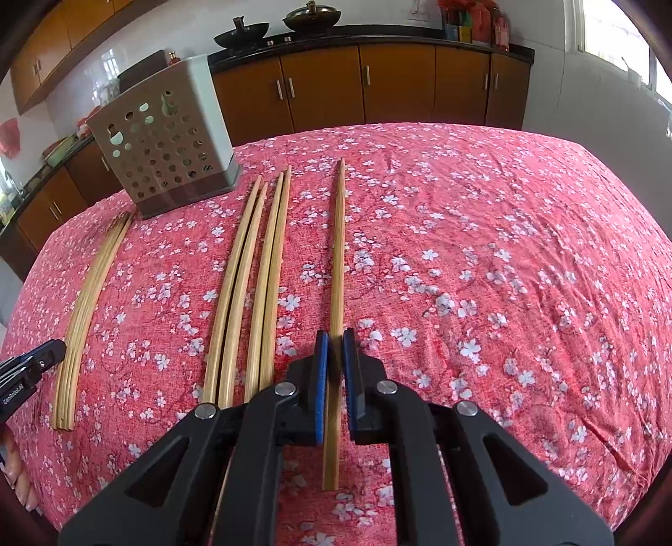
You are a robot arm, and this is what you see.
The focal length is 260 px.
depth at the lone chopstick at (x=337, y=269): 6.2 inches
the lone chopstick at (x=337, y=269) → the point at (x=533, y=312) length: 5.0 inches
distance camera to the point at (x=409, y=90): 42.3 inches
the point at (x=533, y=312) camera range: 4.8 inches
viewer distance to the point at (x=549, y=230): 6.3 inches
